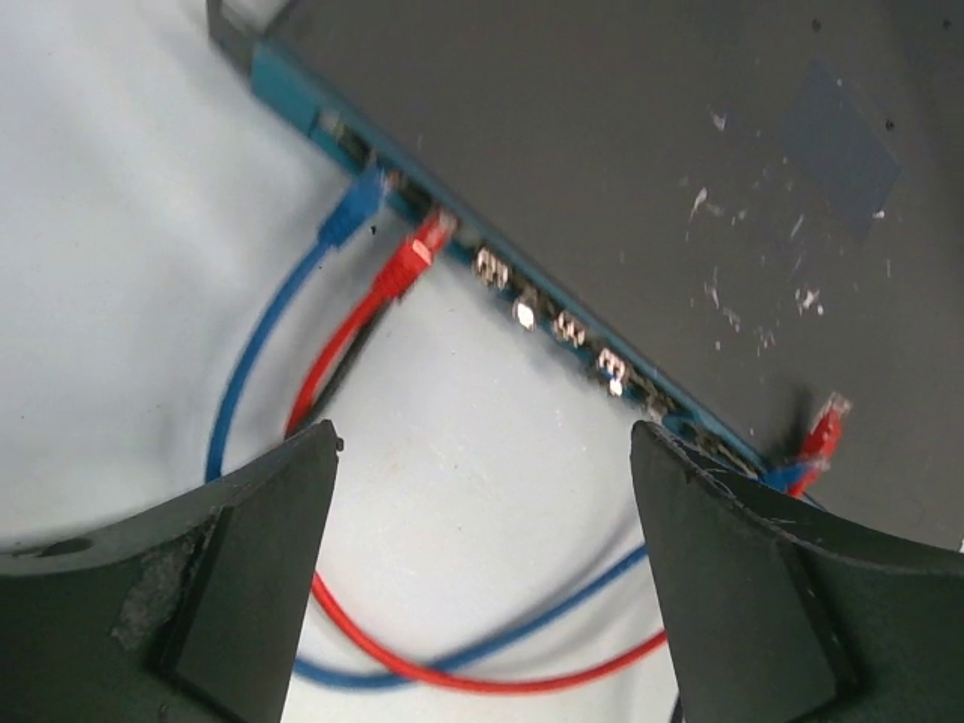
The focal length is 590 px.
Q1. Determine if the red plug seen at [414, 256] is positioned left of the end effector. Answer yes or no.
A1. yes

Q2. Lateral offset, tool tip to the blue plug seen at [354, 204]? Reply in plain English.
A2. With respect to the gripper tips, the lateral displacement of the blue plug seen at [354, 204] is 4.3 centimetres to the left.

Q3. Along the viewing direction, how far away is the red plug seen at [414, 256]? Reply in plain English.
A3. From the viewpoint of this photo, the red plug seen at [414, 256] is 20.6 centimetres away.

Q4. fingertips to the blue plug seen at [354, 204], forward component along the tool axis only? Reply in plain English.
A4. For the fingertips to be even with the blue plug seen at [354, 204], the arm must advance 9.1 centimetres.

